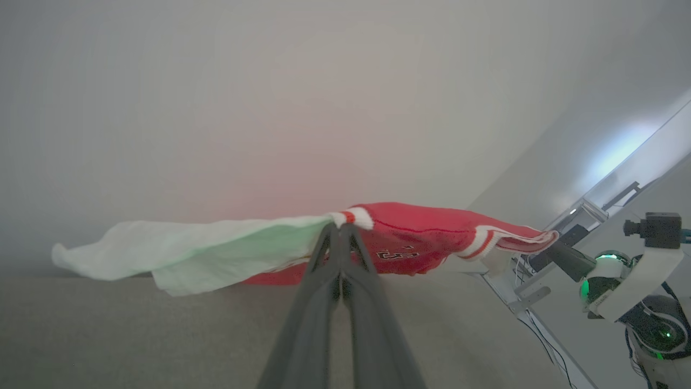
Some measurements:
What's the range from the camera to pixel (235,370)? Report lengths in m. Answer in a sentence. Pixel (235,370) is at a depth of 0.249 meters.
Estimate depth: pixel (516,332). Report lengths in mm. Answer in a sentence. Measured from the camera, pixel (516,332) is 612 millimeters away.
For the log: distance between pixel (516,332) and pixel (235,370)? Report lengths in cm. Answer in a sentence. The 3D distance between pixel (516,332) and pixel (235,370) comes to 65.4 centimeters.
